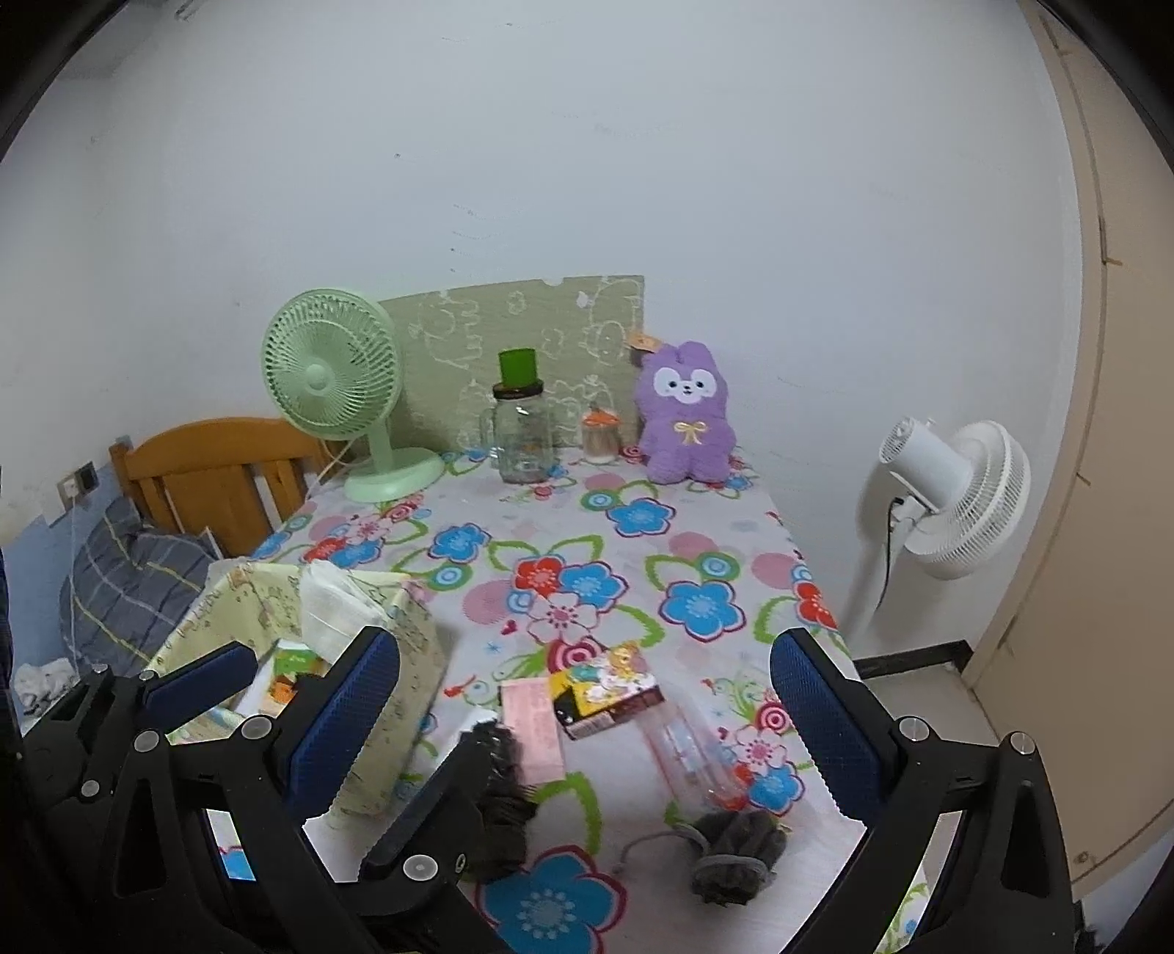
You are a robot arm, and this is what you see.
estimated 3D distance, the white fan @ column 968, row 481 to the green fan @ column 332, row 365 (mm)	941
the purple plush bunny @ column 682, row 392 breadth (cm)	12
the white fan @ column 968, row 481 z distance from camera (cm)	53
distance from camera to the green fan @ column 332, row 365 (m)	0.49
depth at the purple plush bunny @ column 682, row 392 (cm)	61
